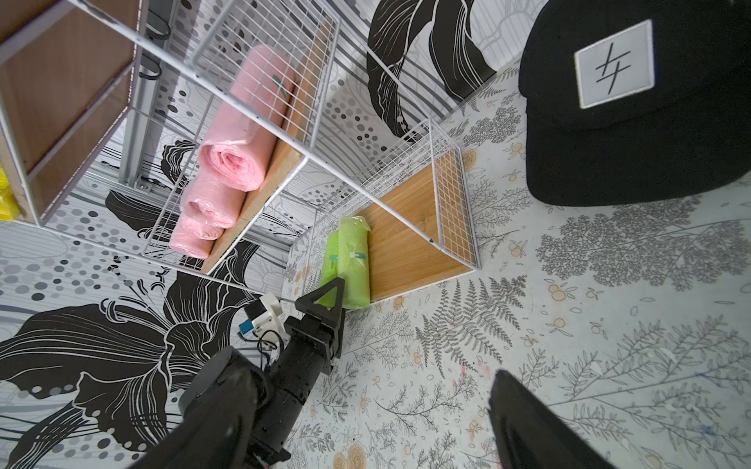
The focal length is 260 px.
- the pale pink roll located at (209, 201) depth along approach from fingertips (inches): 6.5
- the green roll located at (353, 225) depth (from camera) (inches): 19.2
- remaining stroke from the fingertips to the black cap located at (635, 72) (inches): 7.7
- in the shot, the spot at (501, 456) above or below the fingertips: below
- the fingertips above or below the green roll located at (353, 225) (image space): below
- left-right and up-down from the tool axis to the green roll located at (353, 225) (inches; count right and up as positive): (-1.5, -4.6)
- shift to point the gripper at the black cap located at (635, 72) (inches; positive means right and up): (8.7, 4.1)
